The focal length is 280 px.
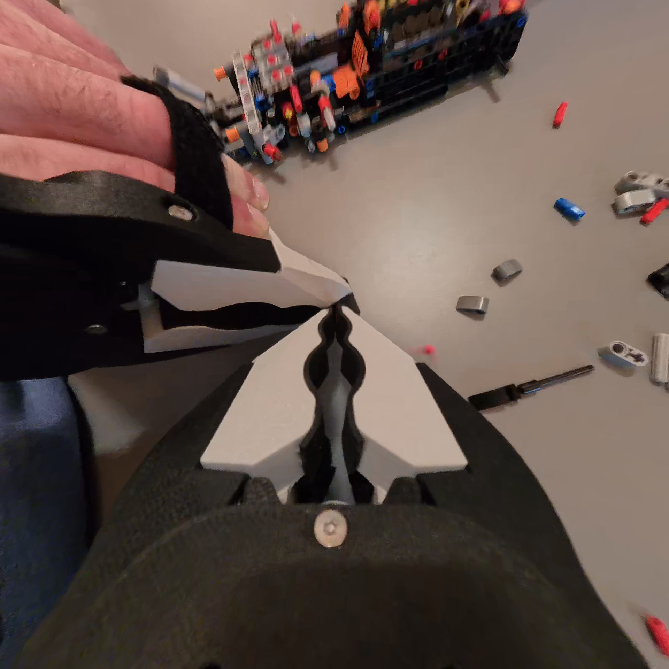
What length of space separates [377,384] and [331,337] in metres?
0.05

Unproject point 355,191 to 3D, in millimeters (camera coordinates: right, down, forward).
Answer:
(14, -97, 191)

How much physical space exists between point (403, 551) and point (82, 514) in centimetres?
19.1

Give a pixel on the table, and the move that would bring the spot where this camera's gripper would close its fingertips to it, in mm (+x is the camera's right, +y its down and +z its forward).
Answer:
[416, 202], offset (52, -70, 28)

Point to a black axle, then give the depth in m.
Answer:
(532, 387), 0.136 m

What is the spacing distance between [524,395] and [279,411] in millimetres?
127

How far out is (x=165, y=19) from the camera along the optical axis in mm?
290

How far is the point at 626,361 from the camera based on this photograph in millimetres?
129

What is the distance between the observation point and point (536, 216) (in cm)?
16.3

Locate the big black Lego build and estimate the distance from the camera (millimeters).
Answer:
(380, 72), 179 millimeters

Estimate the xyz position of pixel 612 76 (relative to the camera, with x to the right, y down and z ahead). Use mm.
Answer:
(173, -161, 175)

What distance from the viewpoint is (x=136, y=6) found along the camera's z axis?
1.009ft

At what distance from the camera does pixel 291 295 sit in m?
0.12

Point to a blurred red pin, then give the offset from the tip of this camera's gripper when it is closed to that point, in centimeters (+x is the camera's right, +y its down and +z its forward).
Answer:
(429, 349), offset (5.2, 2.3, 0.3)

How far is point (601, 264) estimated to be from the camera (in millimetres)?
149

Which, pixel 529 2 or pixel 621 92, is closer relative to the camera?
pixel 621 92

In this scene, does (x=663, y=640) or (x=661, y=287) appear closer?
(x=663, y=640)

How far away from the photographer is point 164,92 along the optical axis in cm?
8.5

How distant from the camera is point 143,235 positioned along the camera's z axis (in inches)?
2.79

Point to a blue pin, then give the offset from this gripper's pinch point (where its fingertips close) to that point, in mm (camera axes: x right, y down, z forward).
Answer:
(569,209), offset (129, -54, 3)

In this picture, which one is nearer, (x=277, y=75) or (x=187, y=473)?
(x=187, y=473)

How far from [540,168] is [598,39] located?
0.11 m
